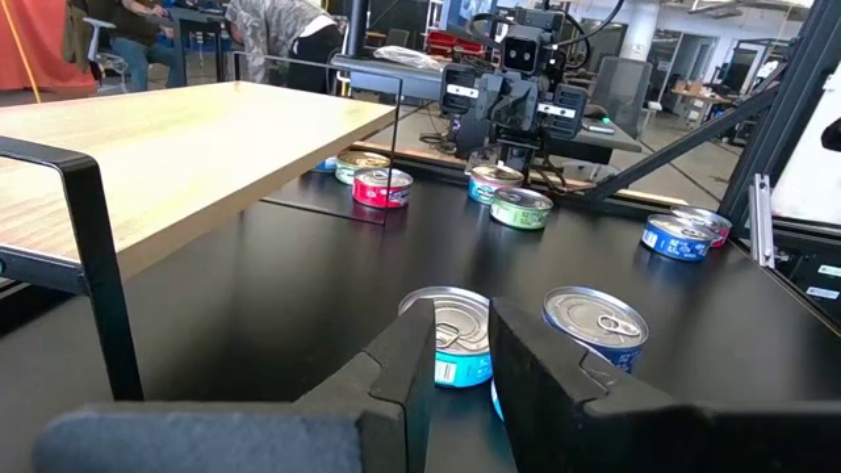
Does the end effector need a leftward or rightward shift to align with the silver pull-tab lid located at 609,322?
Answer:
right
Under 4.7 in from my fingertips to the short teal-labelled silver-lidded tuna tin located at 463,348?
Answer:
no
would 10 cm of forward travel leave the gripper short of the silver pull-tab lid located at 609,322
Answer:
yes
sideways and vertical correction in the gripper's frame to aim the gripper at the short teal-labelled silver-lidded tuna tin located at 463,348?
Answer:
right: 0.7 in / down: 4.8 in
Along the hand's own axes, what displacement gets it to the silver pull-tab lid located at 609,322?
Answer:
right: 5.8 in / down: 5.3 in / forward: 8.7 in
